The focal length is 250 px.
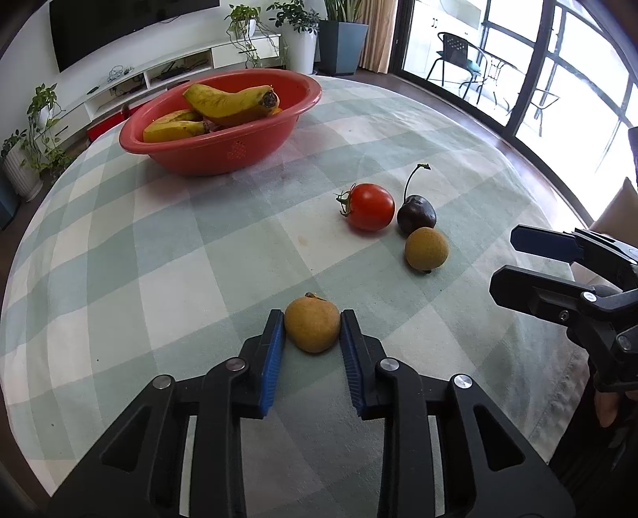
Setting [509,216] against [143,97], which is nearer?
[509,216]

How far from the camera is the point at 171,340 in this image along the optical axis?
0.425ft

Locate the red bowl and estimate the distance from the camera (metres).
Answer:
(223, 147), 0.169 metres

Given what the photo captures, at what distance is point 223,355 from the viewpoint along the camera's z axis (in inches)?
5.04

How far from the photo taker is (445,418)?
0.060m

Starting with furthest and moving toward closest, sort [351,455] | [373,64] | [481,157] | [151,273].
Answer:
1. [373,64]
2. [481,157]
3. [151,273]
4. [351,455]

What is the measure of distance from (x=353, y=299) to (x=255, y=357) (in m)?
0.081

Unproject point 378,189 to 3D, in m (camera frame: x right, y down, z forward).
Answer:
(0.048, -0.047, 0.167)

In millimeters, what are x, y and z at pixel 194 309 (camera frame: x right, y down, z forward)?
(-74, 34, 143)

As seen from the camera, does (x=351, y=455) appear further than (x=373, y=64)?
No

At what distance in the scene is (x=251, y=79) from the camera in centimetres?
26.1

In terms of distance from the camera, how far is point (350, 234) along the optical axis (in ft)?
0.588

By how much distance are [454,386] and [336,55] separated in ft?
8.283

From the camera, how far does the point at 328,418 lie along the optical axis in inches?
4.37

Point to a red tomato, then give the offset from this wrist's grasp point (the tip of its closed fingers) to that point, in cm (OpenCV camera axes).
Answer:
(370, 207), offset (4.1, -6.8, 3.3)

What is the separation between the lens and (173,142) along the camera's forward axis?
14.3 centimetres

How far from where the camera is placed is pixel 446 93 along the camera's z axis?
6.030ft

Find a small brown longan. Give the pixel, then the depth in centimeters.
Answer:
(312, 326), 11.8 centimeters

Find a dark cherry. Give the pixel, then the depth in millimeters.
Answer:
(416, 215), 166 millimeters

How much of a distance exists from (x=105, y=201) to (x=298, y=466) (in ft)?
0.979

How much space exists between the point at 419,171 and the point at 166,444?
27.6cm
